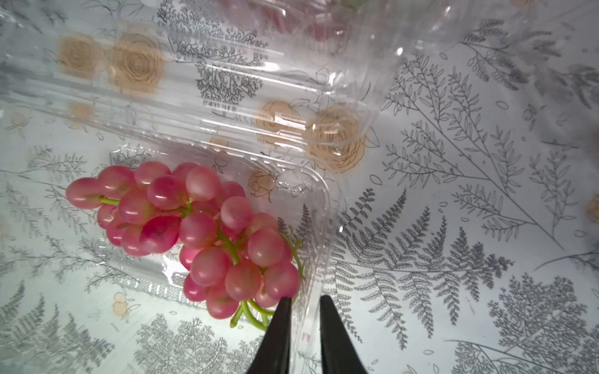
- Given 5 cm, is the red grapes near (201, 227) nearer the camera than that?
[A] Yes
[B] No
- B
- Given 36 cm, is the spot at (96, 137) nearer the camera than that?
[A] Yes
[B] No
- A
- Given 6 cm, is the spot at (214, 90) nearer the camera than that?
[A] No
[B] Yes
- A
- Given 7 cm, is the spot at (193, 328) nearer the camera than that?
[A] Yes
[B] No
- B
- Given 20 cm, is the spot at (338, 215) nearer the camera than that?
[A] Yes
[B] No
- A
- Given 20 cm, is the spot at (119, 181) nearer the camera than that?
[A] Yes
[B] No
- A
